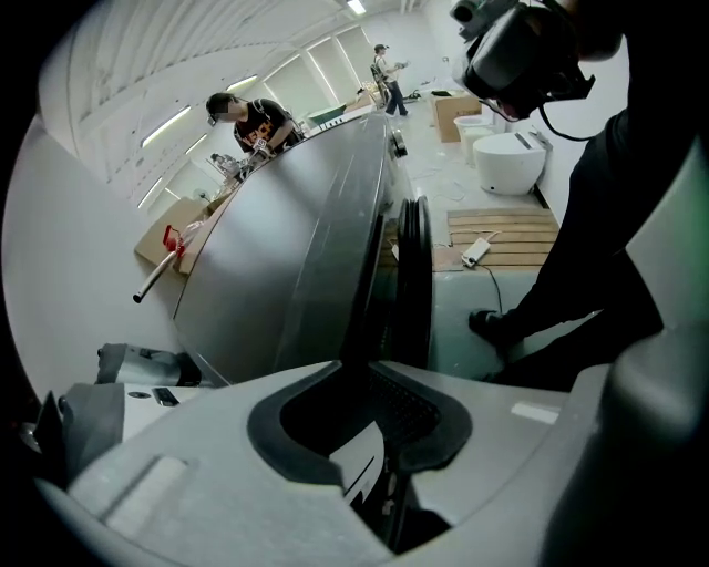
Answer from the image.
Prompt: How far back from the lens is pixel <403, 150>? In millimeters, please. Just the number.
Response: 295

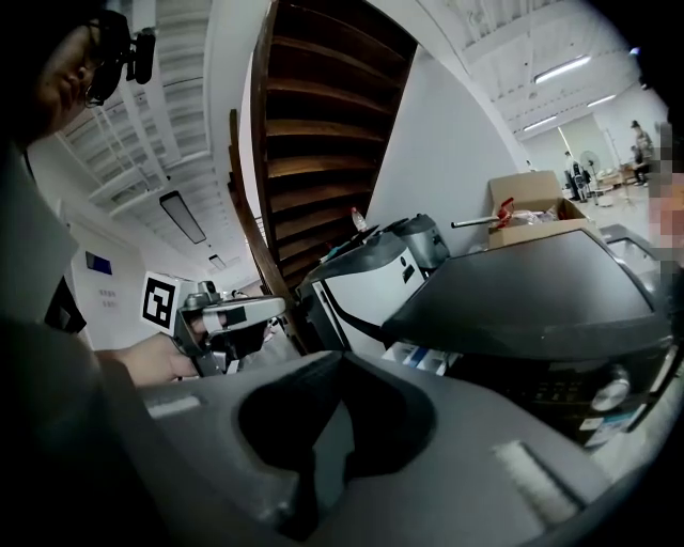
Prompt: How far back from the lens is pixel <205, 288>? In millimeters, please. Just the number.
Response: 191

